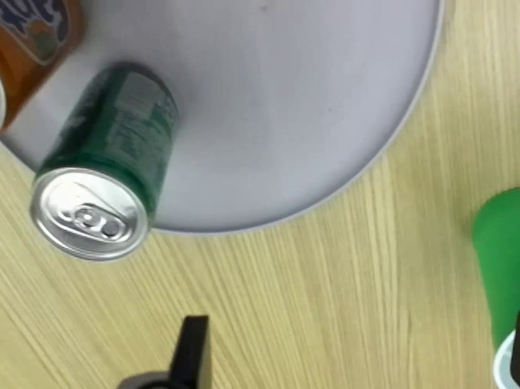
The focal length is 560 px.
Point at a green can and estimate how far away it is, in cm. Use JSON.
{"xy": [101, 172], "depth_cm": 24.2}
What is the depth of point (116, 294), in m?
0.435
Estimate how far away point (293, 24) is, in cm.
29.8
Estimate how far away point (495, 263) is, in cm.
32.8
